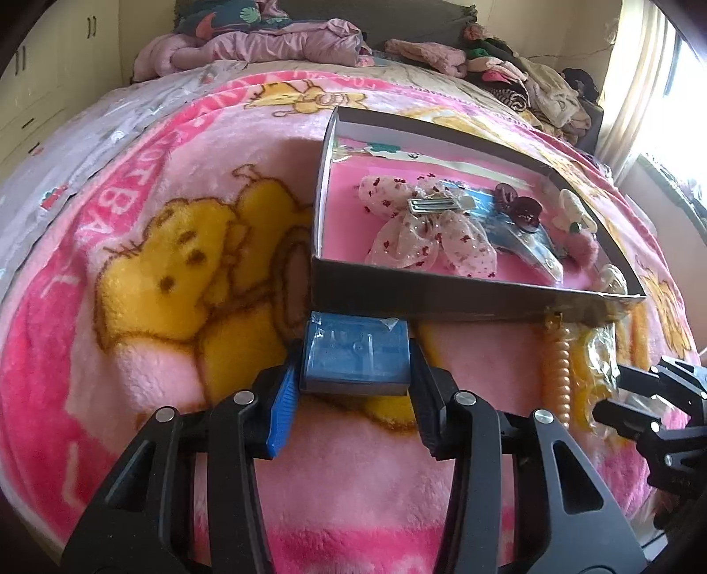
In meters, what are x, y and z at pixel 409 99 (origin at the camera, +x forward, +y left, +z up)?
(0.472, -0.120, 0.385)

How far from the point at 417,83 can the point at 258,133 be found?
78.8 centimetres

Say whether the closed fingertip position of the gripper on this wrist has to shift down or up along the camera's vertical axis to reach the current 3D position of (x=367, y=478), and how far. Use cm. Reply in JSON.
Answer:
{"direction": "down", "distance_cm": 5.0}

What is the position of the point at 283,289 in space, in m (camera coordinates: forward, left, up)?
(0.142, 0.037, -0.004)

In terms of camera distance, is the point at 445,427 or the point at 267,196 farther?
the point at 267,196

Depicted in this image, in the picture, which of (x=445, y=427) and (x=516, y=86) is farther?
(x=516, y=86)

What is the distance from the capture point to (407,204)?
0.158 meters

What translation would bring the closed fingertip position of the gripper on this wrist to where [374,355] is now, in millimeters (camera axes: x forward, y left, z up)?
(-30, -8, 7)

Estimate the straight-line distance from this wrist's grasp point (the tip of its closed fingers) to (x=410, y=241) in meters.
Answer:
0.068

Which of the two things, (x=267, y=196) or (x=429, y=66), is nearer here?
(x=267, y=196)

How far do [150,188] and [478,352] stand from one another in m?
0.294

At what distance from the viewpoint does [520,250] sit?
0.174m

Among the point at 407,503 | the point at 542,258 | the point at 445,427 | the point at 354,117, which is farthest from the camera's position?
the point at 354,117

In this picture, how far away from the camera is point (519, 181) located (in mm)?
292

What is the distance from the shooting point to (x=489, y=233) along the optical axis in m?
0.197

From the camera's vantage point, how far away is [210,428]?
0.061m

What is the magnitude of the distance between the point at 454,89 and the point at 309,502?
3.874ft

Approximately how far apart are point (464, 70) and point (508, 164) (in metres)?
1.564

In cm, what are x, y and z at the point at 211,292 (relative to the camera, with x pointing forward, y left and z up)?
(13.0, 7.5, -0.6)

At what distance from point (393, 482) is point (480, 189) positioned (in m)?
0.267

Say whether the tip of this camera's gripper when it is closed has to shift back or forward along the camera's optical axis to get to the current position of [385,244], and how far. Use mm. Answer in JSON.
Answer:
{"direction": "forward", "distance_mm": 22}

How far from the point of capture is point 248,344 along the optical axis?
0.119 metres

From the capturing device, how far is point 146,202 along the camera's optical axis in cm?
18.4

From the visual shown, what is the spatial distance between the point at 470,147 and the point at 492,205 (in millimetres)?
99

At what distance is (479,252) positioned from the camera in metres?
0.147

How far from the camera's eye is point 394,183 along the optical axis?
0.170 m

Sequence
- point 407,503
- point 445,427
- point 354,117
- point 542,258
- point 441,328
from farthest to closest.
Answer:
point 354,117 → point 542,258 → point 441,328 → point 407,503 → point 445,427
